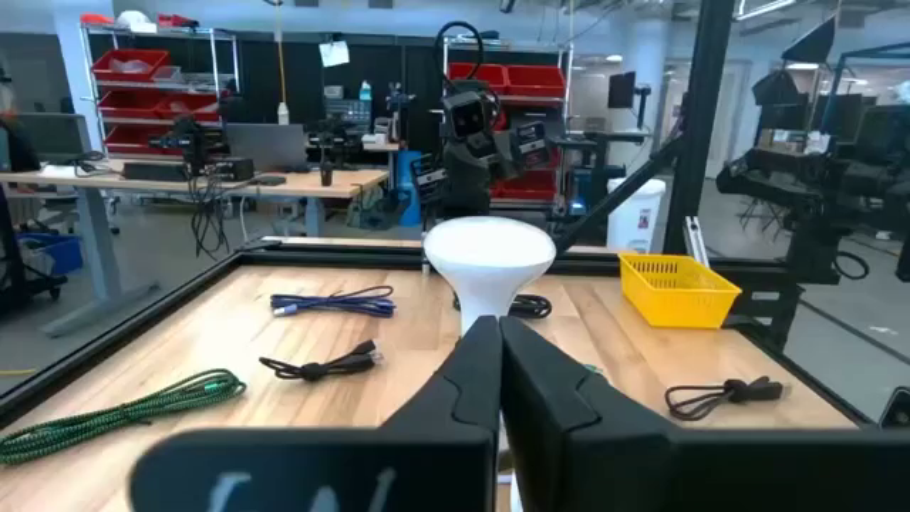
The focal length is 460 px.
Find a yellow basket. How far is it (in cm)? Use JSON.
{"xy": [680, 296], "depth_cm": 56.5}
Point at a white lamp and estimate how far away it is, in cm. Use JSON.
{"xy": [491, 253], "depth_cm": 30.7}
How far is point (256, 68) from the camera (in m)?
4.481
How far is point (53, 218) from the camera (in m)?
2.984
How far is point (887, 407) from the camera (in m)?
0.382
